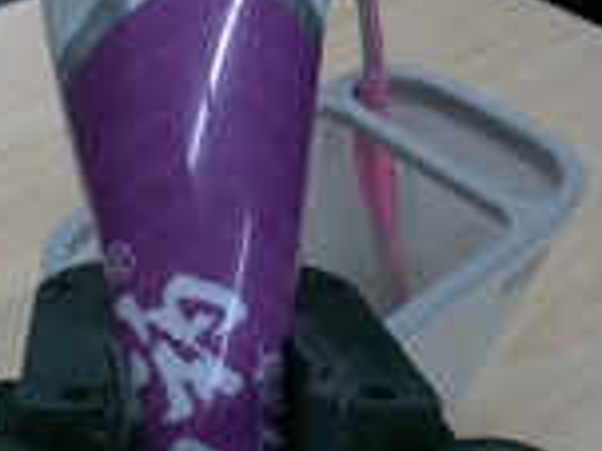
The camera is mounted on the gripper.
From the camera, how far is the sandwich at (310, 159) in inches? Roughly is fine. no sandwich in view
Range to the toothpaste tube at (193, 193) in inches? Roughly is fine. 3 inches
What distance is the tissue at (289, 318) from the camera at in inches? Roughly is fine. not in frame
